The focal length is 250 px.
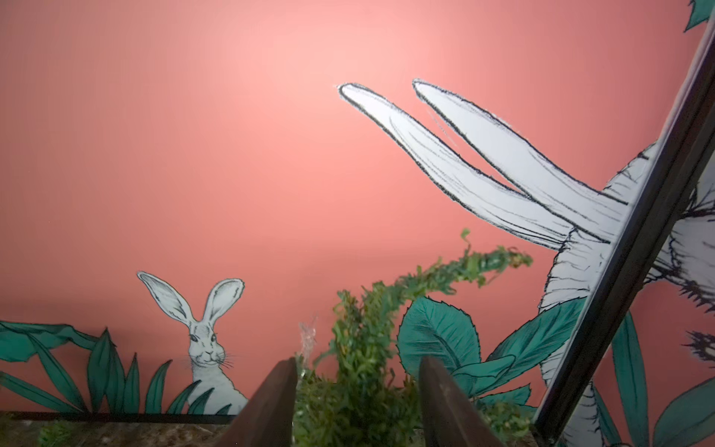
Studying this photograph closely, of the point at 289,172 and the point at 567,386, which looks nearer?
the point at 289,172

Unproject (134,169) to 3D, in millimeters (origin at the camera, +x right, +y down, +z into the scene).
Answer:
(-305, -78, 347)

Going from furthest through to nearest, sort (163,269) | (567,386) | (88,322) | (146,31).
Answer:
(567,386) → (88,322) → (163,269) → (146,31)

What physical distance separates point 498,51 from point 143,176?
1.610 ft

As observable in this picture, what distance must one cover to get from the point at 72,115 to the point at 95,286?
24.6 centimetres

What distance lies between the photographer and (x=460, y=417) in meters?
0.065

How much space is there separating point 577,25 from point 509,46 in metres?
0.075

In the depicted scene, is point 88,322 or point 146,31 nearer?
point 146,31

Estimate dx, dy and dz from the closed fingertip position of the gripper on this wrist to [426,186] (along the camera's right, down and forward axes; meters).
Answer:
(0.105, -0.109, 0.266)

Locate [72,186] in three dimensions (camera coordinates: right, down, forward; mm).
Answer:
(-396, -57, 352)

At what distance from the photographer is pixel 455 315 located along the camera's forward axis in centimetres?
43.7

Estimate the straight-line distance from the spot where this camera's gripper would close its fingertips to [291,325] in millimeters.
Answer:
381

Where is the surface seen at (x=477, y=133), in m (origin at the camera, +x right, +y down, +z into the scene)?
(0.165, -0.120, 0.336)

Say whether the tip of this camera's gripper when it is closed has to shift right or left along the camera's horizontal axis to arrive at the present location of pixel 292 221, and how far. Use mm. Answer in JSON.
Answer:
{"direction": "left", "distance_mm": 94}

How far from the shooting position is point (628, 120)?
0.323 metres

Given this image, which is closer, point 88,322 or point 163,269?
point 163,269

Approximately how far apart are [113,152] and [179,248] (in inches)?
5.71

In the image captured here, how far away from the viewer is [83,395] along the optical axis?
1.589 feet

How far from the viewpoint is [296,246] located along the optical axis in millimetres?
393

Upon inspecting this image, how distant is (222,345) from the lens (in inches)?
17.91

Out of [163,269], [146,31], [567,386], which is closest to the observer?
[146,31]

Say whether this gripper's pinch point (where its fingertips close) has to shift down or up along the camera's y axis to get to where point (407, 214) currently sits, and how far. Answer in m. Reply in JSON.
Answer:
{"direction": "up", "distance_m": 0.071}

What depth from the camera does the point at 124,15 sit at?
0.289 m

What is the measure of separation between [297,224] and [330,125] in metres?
0.142

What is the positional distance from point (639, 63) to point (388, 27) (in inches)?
11.96

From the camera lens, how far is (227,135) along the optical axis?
1.103 ft

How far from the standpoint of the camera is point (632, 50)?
0.972ft
